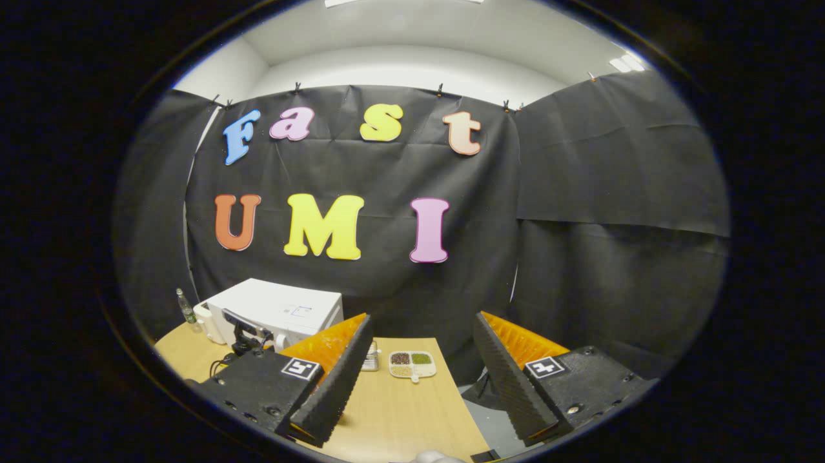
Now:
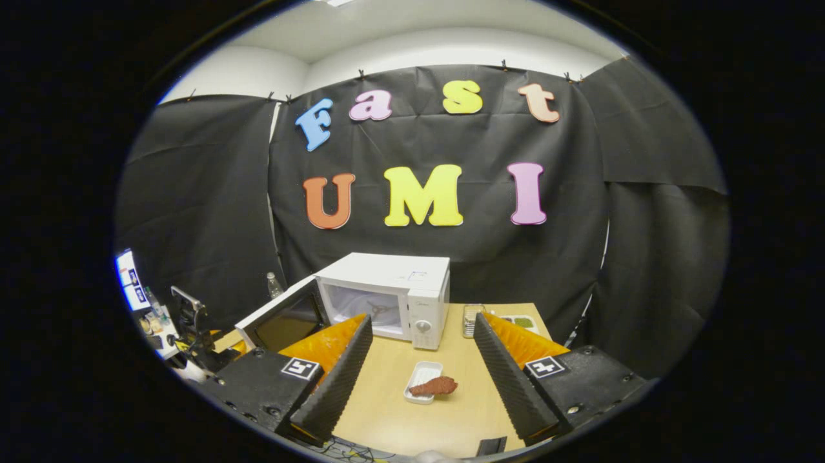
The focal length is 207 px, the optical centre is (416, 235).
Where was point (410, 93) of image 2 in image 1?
[332, 114]
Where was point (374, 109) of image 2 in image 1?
[293, 128]
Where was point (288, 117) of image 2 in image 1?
[221, 124]
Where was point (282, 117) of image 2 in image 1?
[216, 123]
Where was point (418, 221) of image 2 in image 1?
[316, 252]
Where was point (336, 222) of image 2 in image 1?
[239, 244]
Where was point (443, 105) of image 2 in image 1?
[360, 130]
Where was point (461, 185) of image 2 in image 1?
[361, 218]
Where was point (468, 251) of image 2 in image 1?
[364, 286]
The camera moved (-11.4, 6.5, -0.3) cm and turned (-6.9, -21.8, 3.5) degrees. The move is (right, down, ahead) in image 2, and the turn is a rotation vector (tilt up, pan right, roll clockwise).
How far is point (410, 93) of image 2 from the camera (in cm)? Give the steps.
Match in image 1: (332, 114)
Lens distortion: too large to triangulate
Depth by eye ≈ 83.5 cm
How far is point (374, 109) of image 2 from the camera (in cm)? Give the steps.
Match in image 1: (293, 128)
Lens distortion: too large to triangulate
Depth by eye ≈ 86.4 cm
